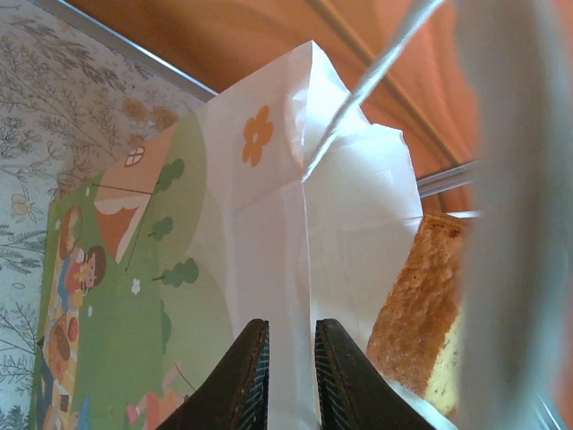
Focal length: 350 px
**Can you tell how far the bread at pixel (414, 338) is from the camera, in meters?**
0.187 m

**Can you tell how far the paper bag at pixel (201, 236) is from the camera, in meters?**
0.164 m

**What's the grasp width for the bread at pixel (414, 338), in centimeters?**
4.1 cm

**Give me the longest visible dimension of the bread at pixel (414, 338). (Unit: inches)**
3.5 in

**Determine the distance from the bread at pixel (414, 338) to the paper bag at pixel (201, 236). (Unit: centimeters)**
12.5 cm

